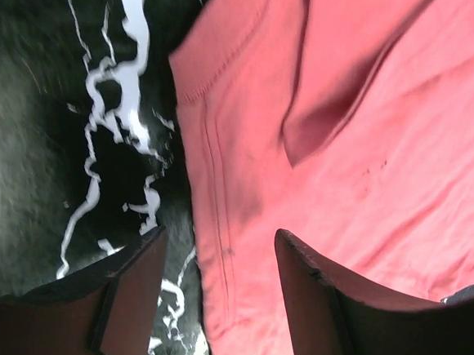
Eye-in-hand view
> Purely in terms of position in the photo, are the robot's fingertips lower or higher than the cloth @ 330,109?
lower
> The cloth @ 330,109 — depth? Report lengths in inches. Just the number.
6
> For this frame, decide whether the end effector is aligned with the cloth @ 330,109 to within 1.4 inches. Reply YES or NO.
NO
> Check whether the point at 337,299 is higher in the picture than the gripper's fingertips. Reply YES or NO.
NO
